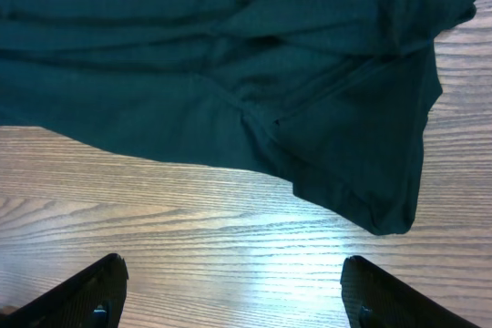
Q: In the gripper's own coordinates, how far up or down is the dark fabric seen at x=283, y=87 from its approach axis? Use centimetres.
A: up 2.5 centimetres
Q: How deep is the dark fabric seen at x=283, y=87 relative to the fingertips, in the gripper's pointing direction? Use centimetres.
A: 18.2 centimetres
Q: Which way is the dark fabric seen at x=283, y=87 from the fingertips, left or right, and how far? Use centimetres.
A: right 4.1 centimetres
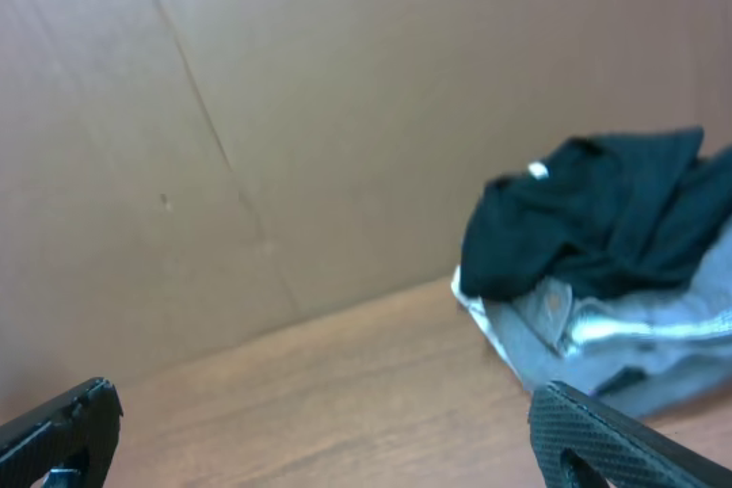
Q: How deep is the grey garment seen at x=678, y=338 relative to the fingertips, in the gripper's pointing direction? Use centimetres.
A: 19.6 centimetres
Q: Which way is the dark fabric seen at x=606, y=225 from the fingertips, left or right, and how far? Use centimetres.
A: right 25.0 centimetres
